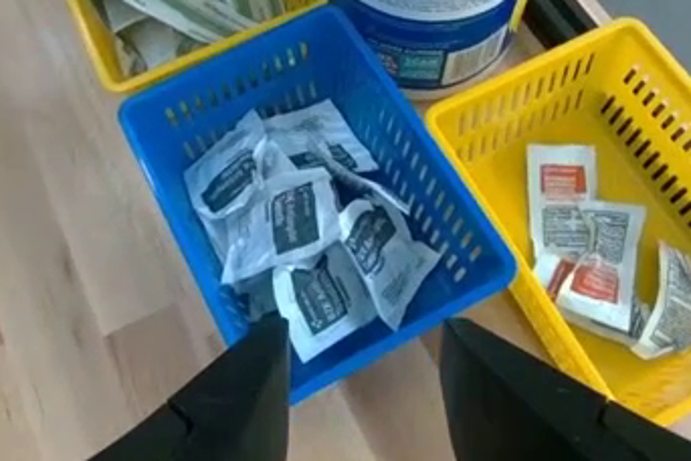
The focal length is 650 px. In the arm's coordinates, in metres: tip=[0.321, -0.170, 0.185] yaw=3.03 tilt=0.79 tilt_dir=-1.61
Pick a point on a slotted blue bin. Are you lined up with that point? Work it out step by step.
Slotted blue bin: at (302, 65)
Where the gripper would land if lowered vertically: (368, 456)
Gap right in the picture ≈ -0.026 m
Gap up in the picture ≈ 0.178 m
Picture right, in the arm's axes = (cos(yaw), sin(yaw)) = (cos(3.03), sin(3.03)) = (-0.994, 0.111)
Picture up, in the arm's axes = (-sin(yaw), cos(yaw)) = (-0.111, -0.994)
Move = gap right × picture right + gap up × picture up = -0.026 × (-0.994, 0.111) + 0.178 × (-0.111, -0.994) = (0.006, -0.180) m
Goal = tip + move = (0.321, -0.170) + (0.006, -0.180) = (0.327, -0.350) m
Distance to move = √(0.006² + (-0.180)²) = 0.180 m
Lined up (within 0.02 m)? 0.180 ≥ 0.02, so no
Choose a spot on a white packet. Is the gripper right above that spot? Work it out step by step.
White packet: at (395, 259)
Where the gripper would land if lowered vertically: (368, 456)
Gap right in the picture ≈ 0.015 m
Gap up in the picture ≈ 0.081 m
Picture right, in the arm's axes = (cos(yaw), sin(yaw)) = (cos(3.03), sin(3.03)) = (-0.994, 0.111)
Picture up, in the arm's axes = (-sin(yaw), cos(yaw)) = (-0.111, -0.994)
Move = gap right × picture right + gap up × picture up = 0.015 × (-0.994, 0.111) + 0.081 × (-0.111, -0.994) = (-0.024, -0.079) m
Goal = tip + move = (0.321, -0.170) + (-0.024, -0.079) = (0.297, -0.249) m
Distance to move = √((-0.024)² + (-0.079)²) = 0.083 m
Lined up (within 0.02 m)? 0.083 ≥ 0.02, so no
